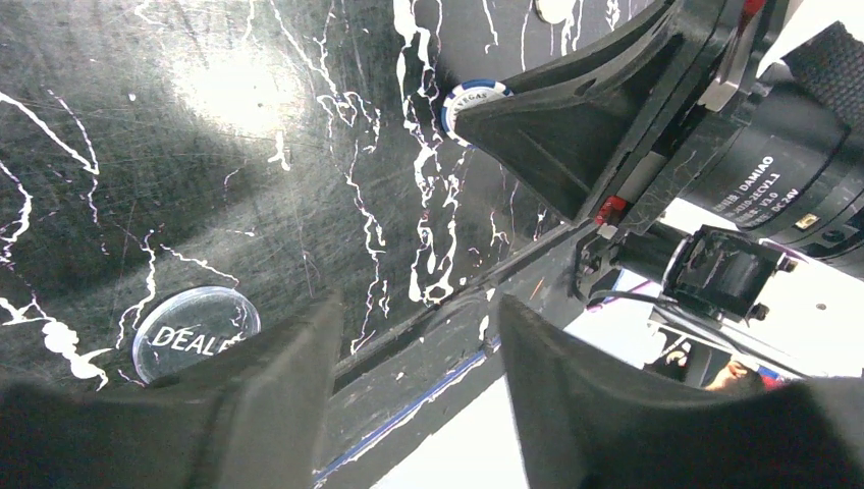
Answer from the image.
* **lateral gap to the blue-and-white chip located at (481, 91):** right 3.1 cm
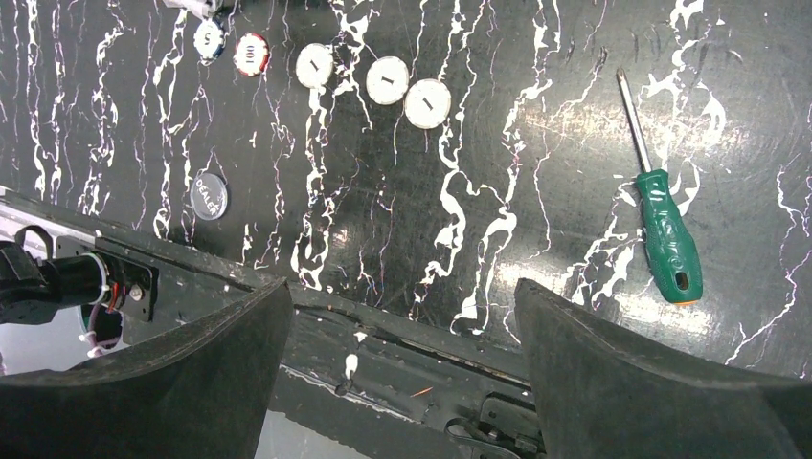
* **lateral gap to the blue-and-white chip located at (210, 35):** left 19.6 cm
